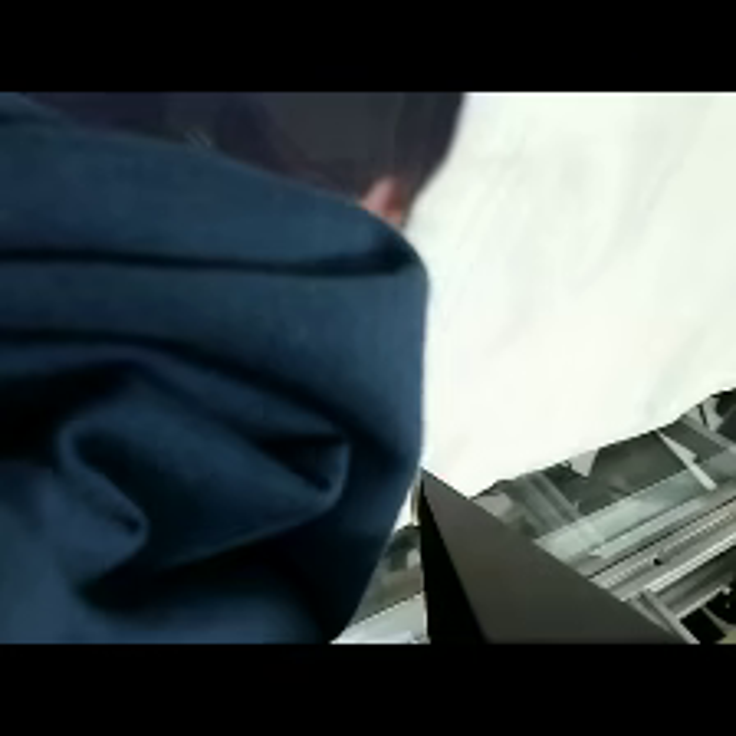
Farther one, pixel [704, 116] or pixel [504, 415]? Pixel [504, 415].
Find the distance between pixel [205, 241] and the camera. I'd say 12 centimetres.
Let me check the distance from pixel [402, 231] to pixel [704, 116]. roughly 8 centimetres
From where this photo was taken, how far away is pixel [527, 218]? Its depth is about 17 centimetres.
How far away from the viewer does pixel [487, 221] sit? Its depth is about 16 centimetres.
